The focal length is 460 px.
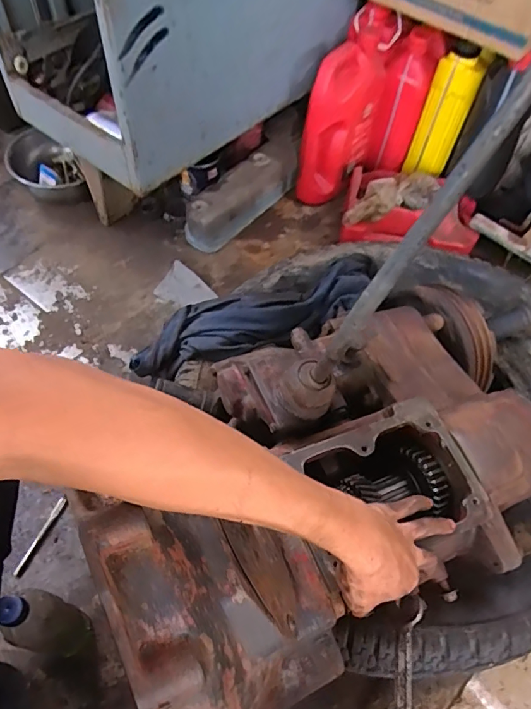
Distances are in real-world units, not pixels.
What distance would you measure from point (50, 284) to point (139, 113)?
39.0 centimetres

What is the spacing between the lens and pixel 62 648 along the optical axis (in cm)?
54.9

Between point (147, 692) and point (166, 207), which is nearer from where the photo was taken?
point (147, 692)

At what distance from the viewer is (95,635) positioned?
0.568m

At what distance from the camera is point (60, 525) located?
2.265 ft

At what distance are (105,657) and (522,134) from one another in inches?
50.39

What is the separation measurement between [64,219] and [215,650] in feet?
3.775

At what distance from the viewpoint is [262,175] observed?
120.1 centimetres

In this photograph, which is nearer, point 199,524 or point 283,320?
point 199,524

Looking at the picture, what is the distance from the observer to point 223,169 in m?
1.240

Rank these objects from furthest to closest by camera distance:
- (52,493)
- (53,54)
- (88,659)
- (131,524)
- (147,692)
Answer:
(53,54) > (52,493) > (88,659) > (131,524) > (147,692)

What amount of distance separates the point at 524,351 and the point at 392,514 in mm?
538

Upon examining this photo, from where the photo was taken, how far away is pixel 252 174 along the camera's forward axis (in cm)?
119.6

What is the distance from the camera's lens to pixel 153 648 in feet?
0.791

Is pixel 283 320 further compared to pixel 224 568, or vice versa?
pixel 283 320

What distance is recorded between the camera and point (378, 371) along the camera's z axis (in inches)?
23.84

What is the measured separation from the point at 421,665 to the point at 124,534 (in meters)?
0.418

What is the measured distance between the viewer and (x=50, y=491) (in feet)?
2.391

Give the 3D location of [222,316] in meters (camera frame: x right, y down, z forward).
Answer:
(-0.070, -0.043, 0.734)

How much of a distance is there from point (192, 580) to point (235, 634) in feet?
0.189

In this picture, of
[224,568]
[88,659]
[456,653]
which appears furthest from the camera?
[88,659]

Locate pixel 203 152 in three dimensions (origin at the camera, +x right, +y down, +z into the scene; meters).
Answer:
(-0.130, -0.365, 1.023)

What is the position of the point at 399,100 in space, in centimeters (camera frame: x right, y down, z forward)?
(28.3, -51.8, 120.9)
